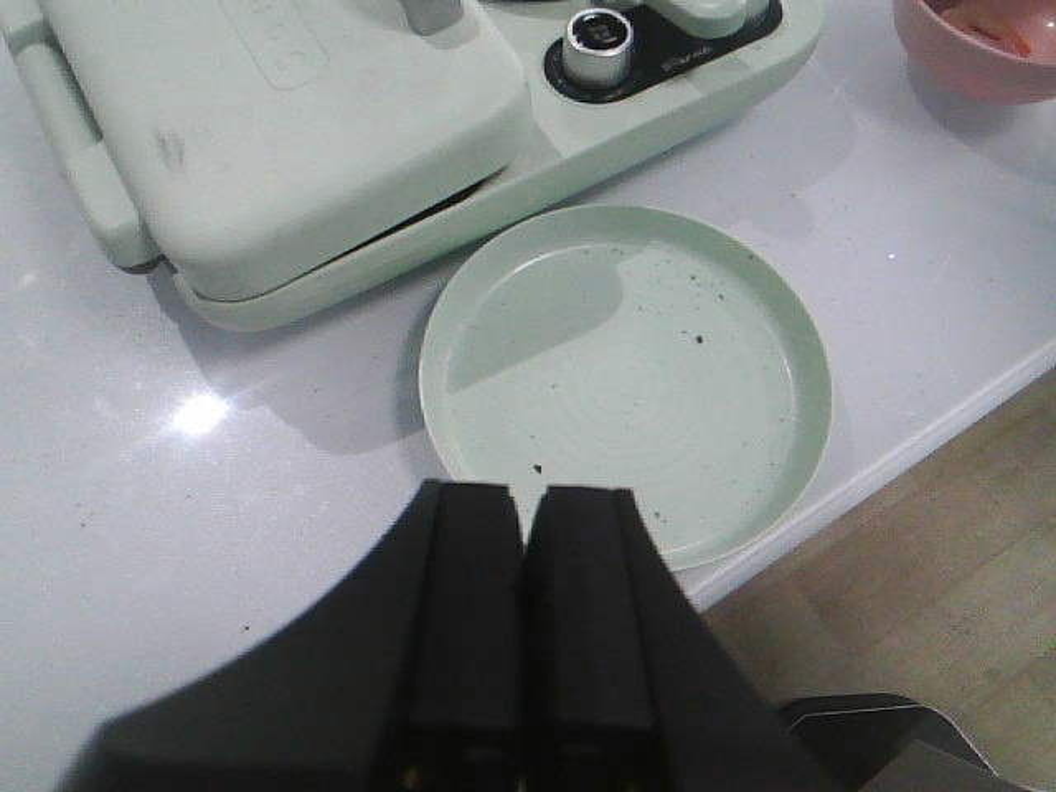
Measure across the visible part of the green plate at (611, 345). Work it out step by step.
Physical span: about 18.4 cm
Edges: (431, 319), (827, 436)
Span in the image = sqrt((827 - 431)^2 + (436 - 319)^2) = 413 px
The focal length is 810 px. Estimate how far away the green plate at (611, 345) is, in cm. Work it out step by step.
Depth = focal length * physical span / span in the image = 810 * 18.4 / 413 = 36.1 cm
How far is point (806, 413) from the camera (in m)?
0.37
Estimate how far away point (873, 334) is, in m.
0.40
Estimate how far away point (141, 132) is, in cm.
32.3
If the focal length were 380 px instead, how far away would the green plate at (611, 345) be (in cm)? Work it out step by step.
Depth = focal length * physical span / span in the image = 380 * 18.4 / 413 = 16.9 cm
